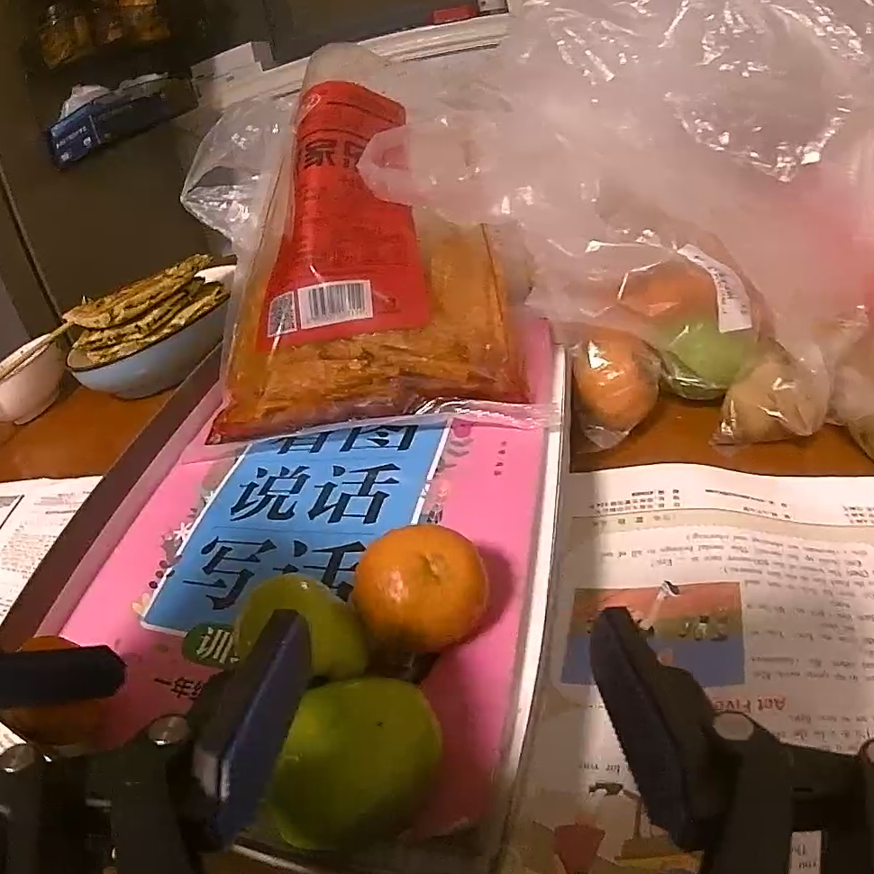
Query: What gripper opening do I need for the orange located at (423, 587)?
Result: 42 mm
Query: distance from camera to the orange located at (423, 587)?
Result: 162 mm
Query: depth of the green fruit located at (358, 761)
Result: 118 mm
